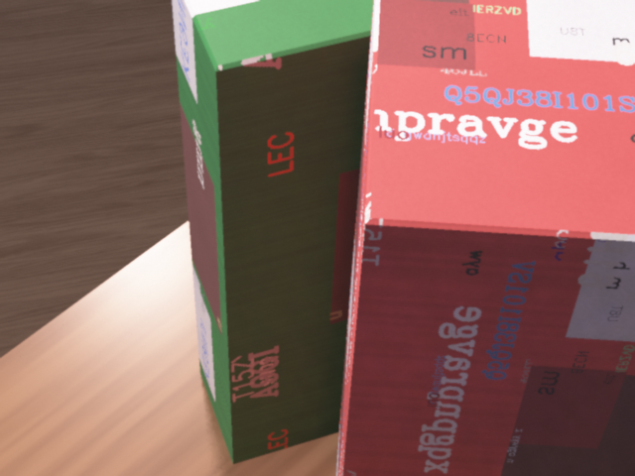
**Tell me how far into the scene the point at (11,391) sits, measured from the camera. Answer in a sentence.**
The distance from the camera to the point at (11,391) is 446 millimeters.

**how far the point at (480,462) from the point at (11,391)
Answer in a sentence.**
The estimated distance from the point at (11,391) to the point at (480,462) is 208 millimeters.

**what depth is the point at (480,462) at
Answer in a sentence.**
The point at (480,462) lies at roughly 289 millimeters from the camera.

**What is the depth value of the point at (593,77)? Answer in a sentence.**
Seen from the camera, the point at (593,77) lies at a depth of 250 millimeters.

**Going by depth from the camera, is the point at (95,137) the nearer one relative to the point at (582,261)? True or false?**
false

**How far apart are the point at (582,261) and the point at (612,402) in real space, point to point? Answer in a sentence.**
The direct distance between the point at (582,261) and the point at (612,402) works out to 47 millimeters.

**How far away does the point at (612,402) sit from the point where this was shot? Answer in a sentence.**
Measured from the camera, the point at (612,402) is 267 millimeters away.

